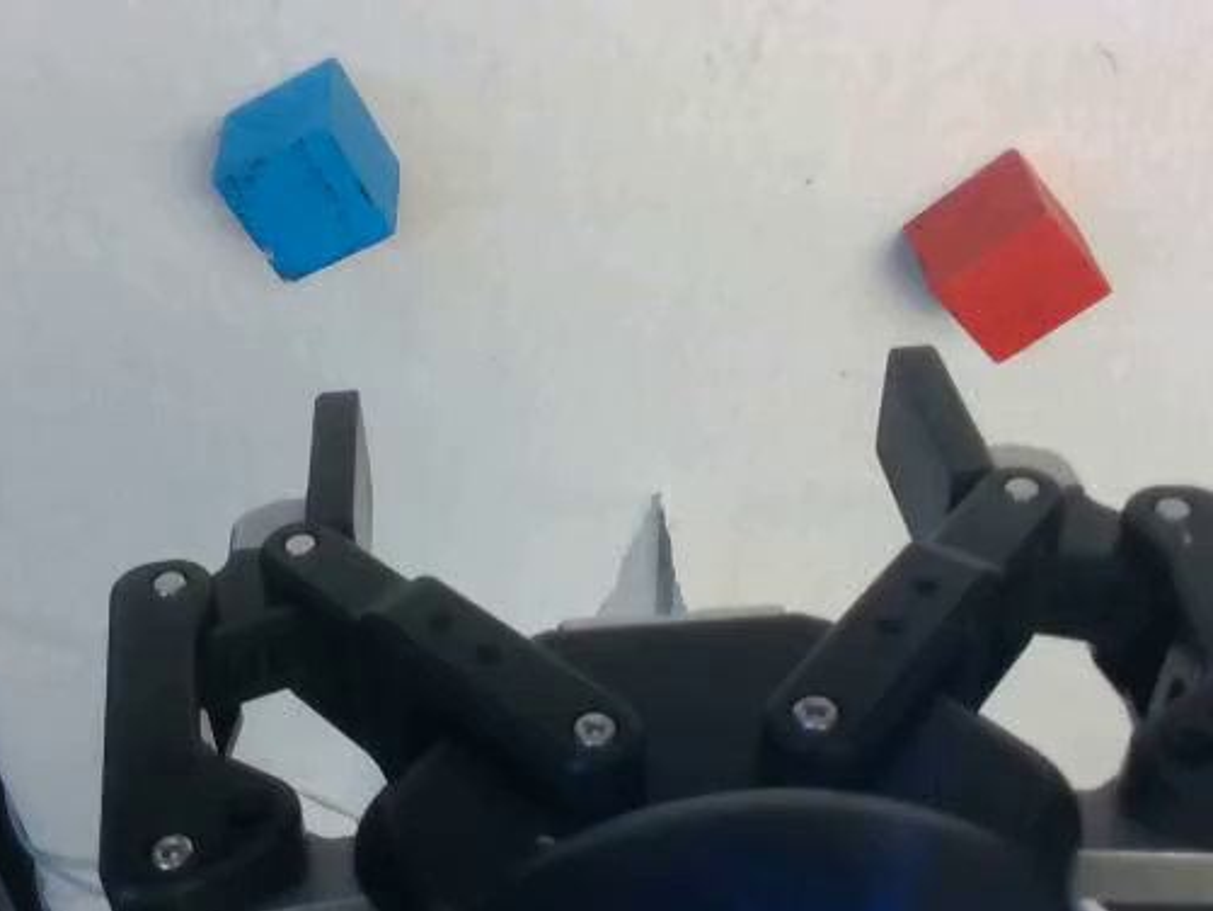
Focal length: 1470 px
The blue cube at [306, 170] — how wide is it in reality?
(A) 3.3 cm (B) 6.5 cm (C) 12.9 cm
(B)
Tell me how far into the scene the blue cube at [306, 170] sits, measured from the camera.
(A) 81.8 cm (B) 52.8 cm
(B)
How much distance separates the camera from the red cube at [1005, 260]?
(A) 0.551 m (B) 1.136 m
(A)
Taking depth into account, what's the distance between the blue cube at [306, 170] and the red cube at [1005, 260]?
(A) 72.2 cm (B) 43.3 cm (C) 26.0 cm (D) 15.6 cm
(C)
